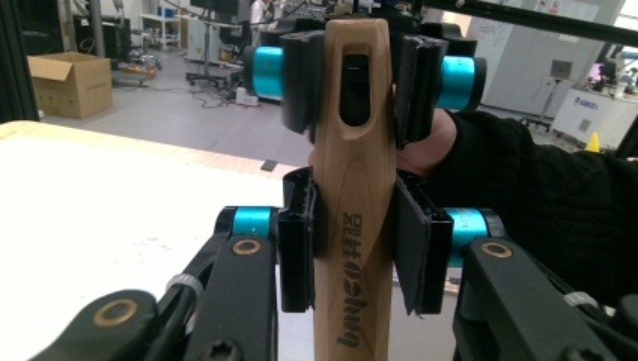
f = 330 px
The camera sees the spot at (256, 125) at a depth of 104.8 inches.
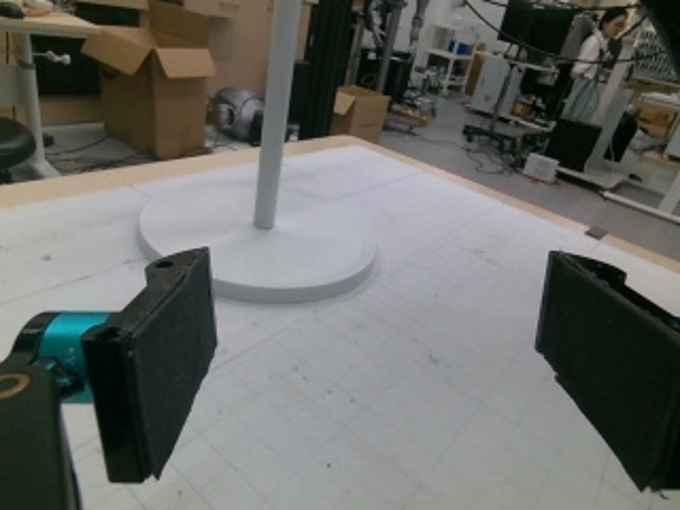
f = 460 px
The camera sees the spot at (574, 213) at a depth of 105.4 inches.
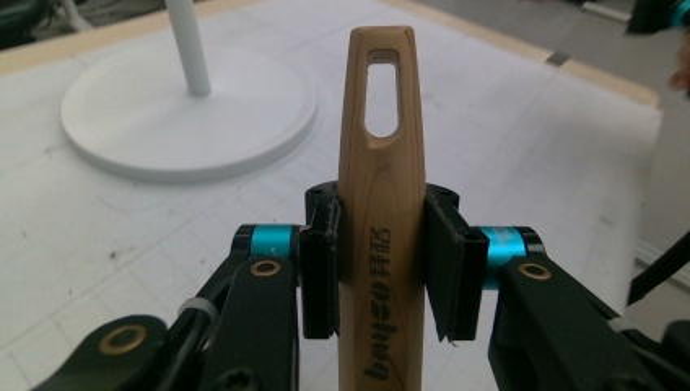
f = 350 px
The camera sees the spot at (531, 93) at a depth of 15.6 inches.
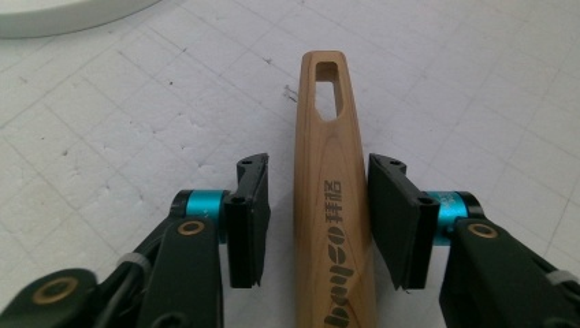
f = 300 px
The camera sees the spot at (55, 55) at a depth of 5.5 inches.
